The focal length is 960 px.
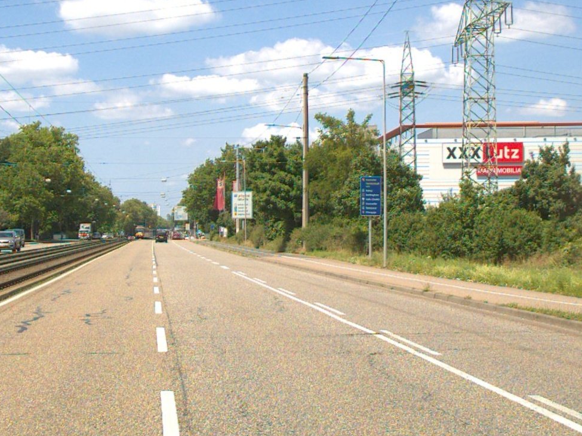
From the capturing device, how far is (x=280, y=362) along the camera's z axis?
11.3m

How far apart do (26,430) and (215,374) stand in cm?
322

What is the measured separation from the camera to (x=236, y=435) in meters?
7.28

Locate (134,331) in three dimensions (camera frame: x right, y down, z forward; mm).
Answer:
(-2394, 1656, 14617)

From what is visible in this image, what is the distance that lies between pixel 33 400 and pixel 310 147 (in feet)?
211

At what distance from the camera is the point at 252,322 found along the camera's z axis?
16204 mm

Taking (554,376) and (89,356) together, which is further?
(89,356)

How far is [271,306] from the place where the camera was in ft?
64.7

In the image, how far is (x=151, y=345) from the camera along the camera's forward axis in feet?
42.3

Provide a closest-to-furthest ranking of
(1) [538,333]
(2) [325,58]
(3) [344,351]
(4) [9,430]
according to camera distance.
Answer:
(4) [9,430], (3) [344,351], (1) [538,333], (2) [325,58]

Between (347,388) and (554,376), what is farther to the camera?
(554,376)

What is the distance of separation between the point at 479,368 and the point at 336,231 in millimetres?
47047

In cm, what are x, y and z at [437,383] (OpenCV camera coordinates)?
(151, 163, 1004)

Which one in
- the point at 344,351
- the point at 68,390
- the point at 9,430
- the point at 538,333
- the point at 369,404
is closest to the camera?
the point at 9,430

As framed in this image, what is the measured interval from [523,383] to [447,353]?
2.44 m

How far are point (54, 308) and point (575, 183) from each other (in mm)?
49003

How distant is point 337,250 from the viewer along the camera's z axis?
55.4 metres

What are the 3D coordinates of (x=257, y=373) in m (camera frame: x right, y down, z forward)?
(-0.37, 1.62, 10.47)

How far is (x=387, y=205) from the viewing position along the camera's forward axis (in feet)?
164

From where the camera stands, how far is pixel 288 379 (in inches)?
395

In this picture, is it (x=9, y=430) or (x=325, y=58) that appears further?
(x=325, y=58)

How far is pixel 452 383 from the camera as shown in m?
9.92

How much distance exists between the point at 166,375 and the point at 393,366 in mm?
2674
